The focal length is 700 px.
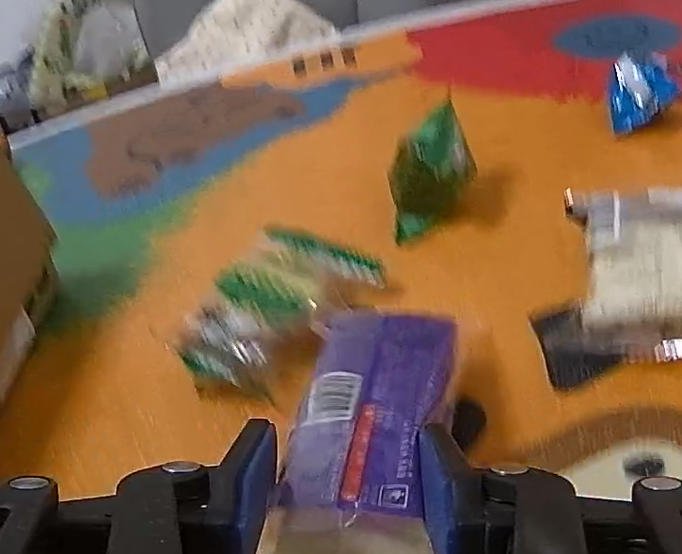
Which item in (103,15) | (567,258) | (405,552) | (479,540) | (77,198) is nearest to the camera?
(479,540)

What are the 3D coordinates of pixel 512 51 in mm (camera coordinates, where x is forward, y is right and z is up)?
(461, 118, 156)

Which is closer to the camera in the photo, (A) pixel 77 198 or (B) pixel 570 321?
(B) pixel 570 321

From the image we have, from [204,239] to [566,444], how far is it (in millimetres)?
220

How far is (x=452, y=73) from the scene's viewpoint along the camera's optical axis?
45.2 cm

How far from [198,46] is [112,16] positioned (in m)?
0.78

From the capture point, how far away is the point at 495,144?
364 mm

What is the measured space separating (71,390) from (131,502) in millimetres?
222

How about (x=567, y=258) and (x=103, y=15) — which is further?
(x=103, y=15)

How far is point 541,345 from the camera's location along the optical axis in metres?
0.24

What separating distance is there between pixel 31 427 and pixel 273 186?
0.18m

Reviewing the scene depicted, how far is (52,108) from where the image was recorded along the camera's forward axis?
1699 millimetres

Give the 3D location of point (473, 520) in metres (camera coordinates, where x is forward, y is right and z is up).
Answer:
(0.095, 0.019, -0.035)

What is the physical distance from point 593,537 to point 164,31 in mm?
1077

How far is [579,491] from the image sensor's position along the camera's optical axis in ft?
0.64

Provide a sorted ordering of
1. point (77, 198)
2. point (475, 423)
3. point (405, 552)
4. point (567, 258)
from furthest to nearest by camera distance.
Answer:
point (77, 198), point (567, 258), point (475, 423), point (405, 552)

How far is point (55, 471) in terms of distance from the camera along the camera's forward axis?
0.831 ft

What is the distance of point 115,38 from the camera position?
1675 mm

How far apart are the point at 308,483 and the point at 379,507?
0.047ft

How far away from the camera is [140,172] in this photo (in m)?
0.45

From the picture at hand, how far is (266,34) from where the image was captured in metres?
1.01

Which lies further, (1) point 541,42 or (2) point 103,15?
(2) point 103,15

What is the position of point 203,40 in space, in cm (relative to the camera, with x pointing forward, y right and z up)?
(101.7, -20.9, 35.8)
